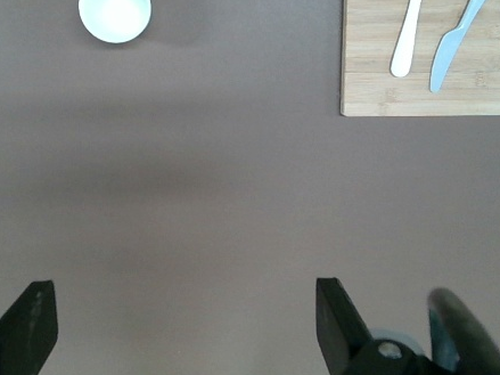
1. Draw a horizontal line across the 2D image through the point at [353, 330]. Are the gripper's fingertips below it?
No.
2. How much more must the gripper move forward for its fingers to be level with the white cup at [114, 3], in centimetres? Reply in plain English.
The along-axis distance from the fingertips to the white cup at [114, 3] works out to 36.6 cm.
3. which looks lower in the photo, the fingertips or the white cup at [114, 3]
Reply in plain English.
The fingertips are lower in the photo.
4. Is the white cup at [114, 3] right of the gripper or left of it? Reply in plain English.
The white cup at [114, 3] is positioned to the gripper's left.
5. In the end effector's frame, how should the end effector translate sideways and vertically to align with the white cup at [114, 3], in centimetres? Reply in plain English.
In gripper coordinates, pointing the fingers straight at the white cup at [114, 3] calls for a shift of 10.1 cm left and 15.8 cm up.
